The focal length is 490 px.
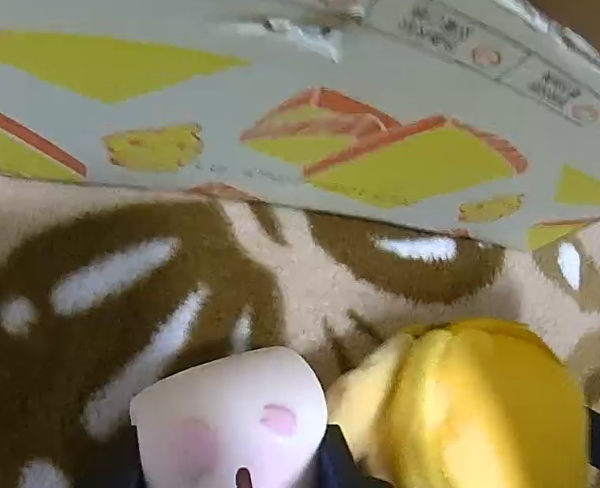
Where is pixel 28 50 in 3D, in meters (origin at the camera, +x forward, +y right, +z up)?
(0.090, -0.057, 0.045)

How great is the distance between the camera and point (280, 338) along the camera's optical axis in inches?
6.48

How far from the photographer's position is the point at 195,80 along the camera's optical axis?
0.109 metres

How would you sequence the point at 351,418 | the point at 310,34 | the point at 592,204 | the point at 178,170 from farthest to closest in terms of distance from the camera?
the point at 592,204
the point at 178,170
the point at 351,418
the point at 310,34

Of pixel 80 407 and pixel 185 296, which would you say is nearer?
pixel 80 407

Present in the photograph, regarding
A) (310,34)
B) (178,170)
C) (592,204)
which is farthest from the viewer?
(592,204)

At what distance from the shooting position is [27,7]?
0.256ft

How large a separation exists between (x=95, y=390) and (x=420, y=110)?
12.2 cm

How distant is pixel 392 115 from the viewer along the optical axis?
0.127 meters

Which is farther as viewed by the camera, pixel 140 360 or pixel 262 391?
pixel 140 360

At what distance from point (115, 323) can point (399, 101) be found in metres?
0.105

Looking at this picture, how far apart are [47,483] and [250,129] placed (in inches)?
4.61

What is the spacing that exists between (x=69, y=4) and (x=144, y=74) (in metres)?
0.027

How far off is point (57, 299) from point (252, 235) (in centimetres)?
7.1

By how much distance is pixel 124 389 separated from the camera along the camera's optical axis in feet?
0.443

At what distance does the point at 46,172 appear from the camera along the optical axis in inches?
5.45

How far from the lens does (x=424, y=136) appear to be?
0.445 feet

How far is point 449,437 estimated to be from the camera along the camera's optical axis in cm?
11.9

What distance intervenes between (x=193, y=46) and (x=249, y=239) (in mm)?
85

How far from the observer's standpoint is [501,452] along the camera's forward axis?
0.119 m

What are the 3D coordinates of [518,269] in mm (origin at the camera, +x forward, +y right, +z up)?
(229, 111, -10)

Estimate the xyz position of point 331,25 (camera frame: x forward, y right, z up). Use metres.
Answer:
(0.095, 0.008, 0.046)
